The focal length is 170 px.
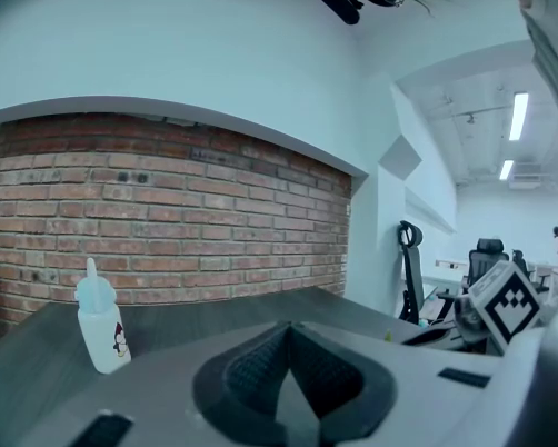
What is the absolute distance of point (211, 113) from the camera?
503 millimetres

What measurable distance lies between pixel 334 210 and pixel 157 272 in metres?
0.884

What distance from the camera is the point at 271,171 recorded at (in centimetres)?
73.8

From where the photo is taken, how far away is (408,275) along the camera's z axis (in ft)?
2.282

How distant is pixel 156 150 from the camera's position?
514mm

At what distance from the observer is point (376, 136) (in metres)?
0.850

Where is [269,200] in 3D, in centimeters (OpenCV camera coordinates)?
(-4.1, -9.9, 73.0)

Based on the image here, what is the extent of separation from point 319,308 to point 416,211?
6.147ft

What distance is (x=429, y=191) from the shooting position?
1508mm

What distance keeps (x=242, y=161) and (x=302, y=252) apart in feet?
1.640

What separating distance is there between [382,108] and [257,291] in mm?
1226

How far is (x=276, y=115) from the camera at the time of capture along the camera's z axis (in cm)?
59.8

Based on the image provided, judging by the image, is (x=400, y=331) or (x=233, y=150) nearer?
(x=400, y=331)

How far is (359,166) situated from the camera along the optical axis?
2.797 feet

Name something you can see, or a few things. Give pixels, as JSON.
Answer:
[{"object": "bottle", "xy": [100, 321]}]

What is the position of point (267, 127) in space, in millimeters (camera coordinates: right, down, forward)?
(-46, -355, 583)

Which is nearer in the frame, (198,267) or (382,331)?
(382,331)

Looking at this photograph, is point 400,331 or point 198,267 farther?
point 198,267
